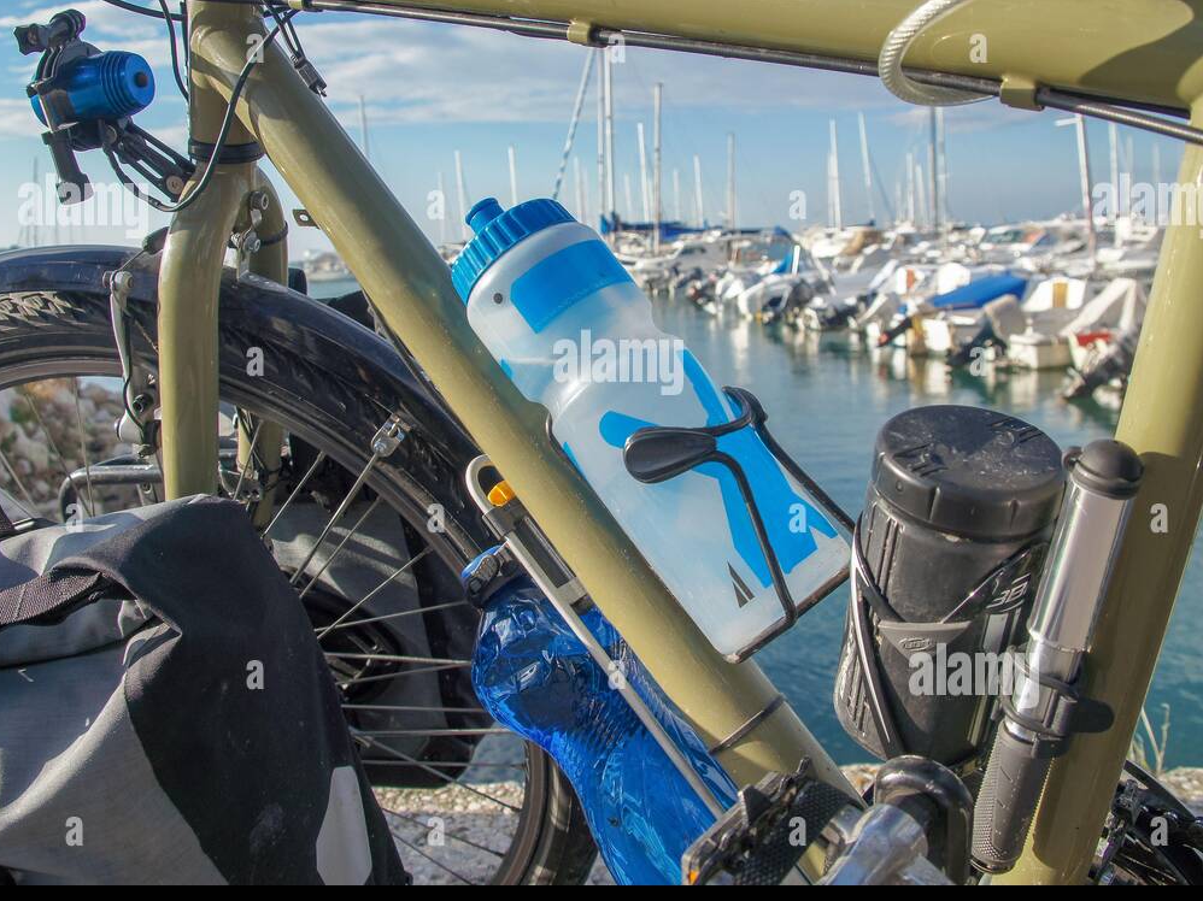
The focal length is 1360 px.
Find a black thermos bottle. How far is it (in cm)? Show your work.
Position in the image: (945, 578)
Edges: (901, 753), (983, 408)
Size in pixels = sqrt((983 - 901)^2 + (753 - 408)^2) = 355 px
Actual size: about 16.1 cm
Distance from the camera = focal length * actual size / size in pixels = 1360 * 16.1 / 355 = 61.7 cm
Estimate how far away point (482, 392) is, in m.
0.753
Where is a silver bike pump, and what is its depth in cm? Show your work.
Position in the image: (1055, 652)
Edges: (992, 871), (1118, 442)
Size in pixels = sqrt((1118 - 992)^2 + (871 - 442)^2) = 447 px
Actual size: about 19.5 cm
Distance from the camera = focal length * actual size / size in pixels = 1360 * 19.5 / 447 = 59.3 cm
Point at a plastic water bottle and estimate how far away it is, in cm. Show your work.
Position in the image: (627, 393)
Edges: (476, 205), (784, 618)
Size in pixels = sqrt((784 - 476)^2 + (618 - 205)^2) = 515 px
Actual size: about 26.6 cm
Distance from the camera = focal length * actual size / size in pixels = 1360 * 26.6 / 515 = 70.2 cm
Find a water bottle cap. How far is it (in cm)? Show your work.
Position in the image: (499, 235)
Edges: (450, 272), (557, 200)
Size in pixels = sqrt((557 - 450)^2 + (272 - 200)^2) = 129 px
Actual size: about 6.8 cm
Distance from the camera = focal length * actual size / size in pixels = 1360 * 6.8 / 129 = 71.7 cm
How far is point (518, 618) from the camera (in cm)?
80.9
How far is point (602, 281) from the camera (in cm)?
70.1
